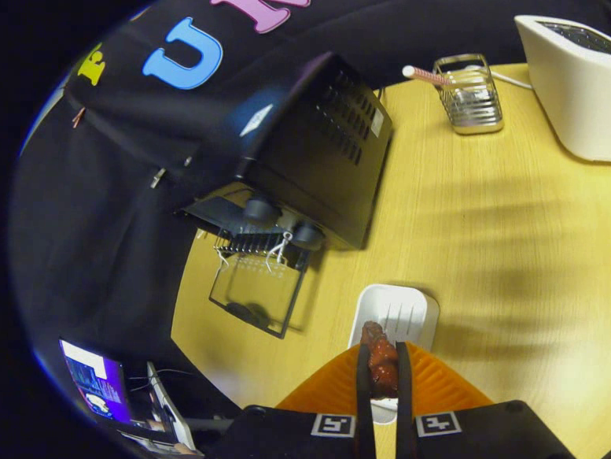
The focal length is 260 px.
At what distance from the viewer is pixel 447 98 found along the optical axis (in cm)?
25.7

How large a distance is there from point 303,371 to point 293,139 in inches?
13.29

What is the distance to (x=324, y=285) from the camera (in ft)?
1.162

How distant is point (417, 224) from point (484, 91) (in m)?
0.223

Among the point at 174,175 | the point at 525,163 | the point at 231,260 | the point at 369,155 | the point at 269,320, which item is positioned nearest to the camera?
the point at 525,163

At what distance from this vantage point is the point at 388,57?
1.563 feet

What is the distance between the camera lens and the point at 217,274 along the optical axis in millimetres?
619

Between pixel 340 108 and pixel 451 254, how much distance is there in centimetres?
23.7

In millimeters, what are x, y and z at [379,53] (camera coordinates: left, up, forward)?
(-134, 500, 474)

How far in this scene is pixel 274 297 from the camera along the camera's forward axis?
1.371 feet

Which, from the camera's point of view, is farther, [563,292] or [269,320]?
[269,320]

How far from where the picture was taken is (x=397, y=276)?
28.3 cm

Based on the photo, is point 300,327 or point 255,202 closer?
point 255,202

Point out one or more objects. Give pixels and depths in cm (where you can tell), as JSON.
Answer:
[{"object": "white slot toaster", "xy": [593, 87]}, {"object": "wooden table", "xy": [538, 280], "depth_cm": 16.4}, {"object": "black toaster oven", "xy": [318, 154], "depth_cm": 25.6}, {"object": "white ridged dish", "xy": [395, 313], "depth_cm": 24.7}, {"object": "lit screen", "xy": [97, 386]}, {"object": "small wire basket", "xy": [471, 95]}]

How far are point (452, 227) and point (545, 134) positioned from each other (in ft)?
0.678

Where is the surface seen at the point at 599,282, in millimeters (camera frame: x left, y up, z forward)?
(-261, -53, 111)

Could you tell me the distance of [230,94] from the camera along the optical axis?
28.56 inches

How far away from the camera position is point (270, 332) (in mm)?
323
